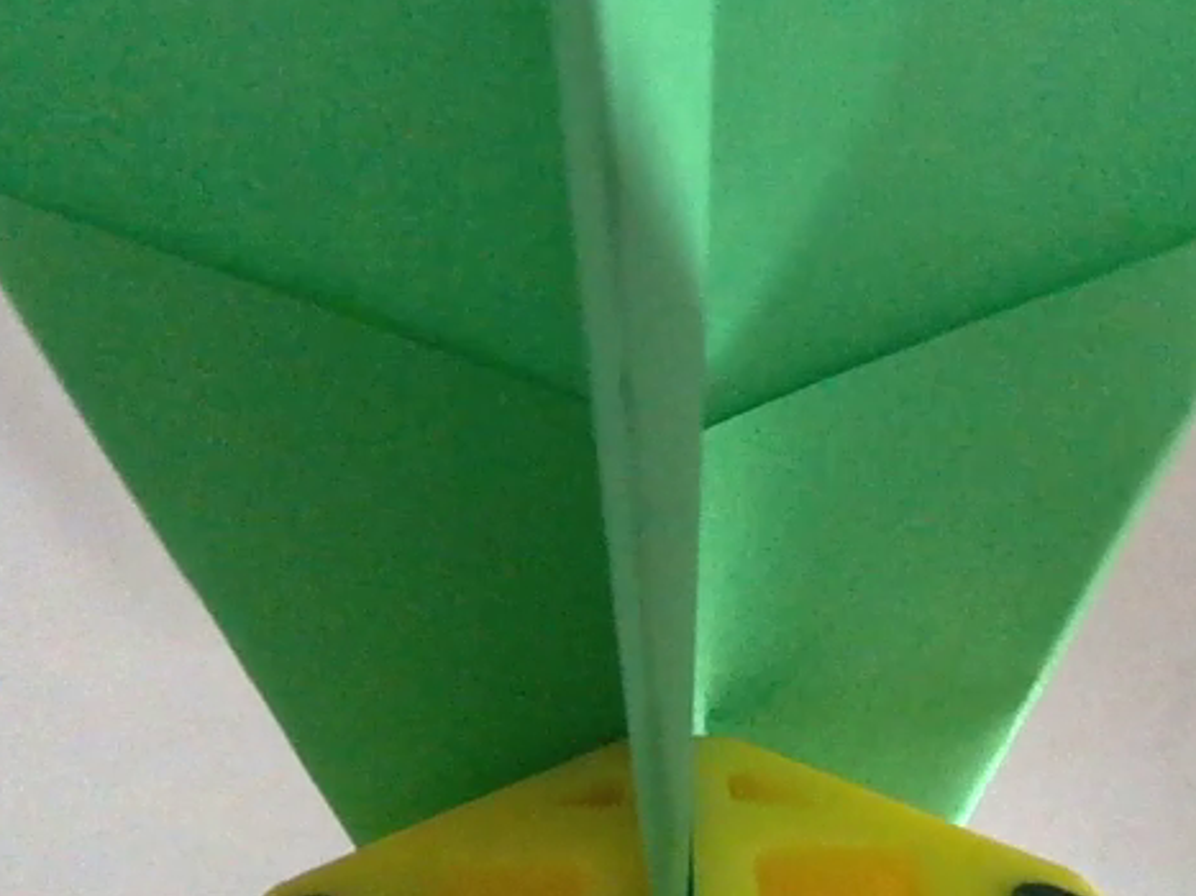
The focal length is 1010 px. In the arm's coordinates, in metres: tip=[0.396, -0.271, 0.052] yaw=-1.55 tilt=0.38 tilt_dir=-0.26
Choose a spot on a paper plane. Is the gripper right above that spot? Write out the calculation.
Paper plane: at (352, 313)
Where the gripper would land: (649, 677)
Offset right in the image ≈ -0.029 m
Offset up in the image ≈ 0.045 m
Image right, in the arm's axes = (cos(yaw), sin(yaw)) = (cos(-1.55), sin(-1.55)) = (0.021, -1.000)
Image up, in the arm's axes = (-sin(yaw), cos(yaw)) = (1.000, 0.021)
Move = offset right · image right + offset up · image up = -0.029 · (0.021, -1.000) + 0.045 · (1.000, 0.021) = (0.044, 0.030) m
Target = tip + move = (0.396, -0.271) + (0.044, 0.030) = (0.440, -0.241) m
Distance to move = √(0.044² + 0.030²) = 0.053 m
Lined up (within 0.02 m)? 0.053 ≥ 0.02, so no
